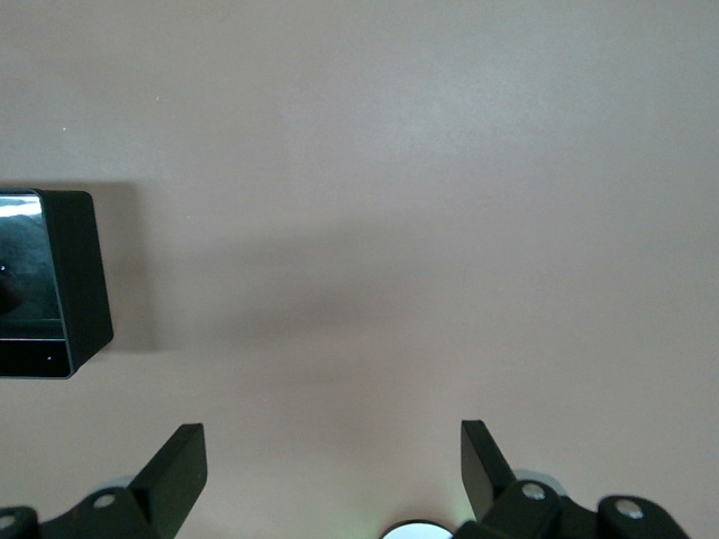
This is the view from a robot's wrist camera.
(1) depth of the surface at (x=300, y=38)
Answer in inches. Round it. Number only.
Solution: 21
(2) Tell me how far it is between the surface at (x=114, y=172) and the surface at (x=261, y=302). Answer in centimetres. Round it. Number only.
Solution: 27
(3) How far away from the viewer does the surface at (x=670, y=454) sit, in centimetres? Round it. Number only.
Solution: 64
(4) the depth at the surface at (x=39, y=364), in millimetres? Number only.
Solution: 594
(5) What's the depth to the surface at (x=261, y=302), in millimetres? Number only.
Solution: 623
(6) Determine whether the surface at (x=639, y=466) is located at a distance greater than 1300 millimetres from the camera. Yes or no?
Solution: No
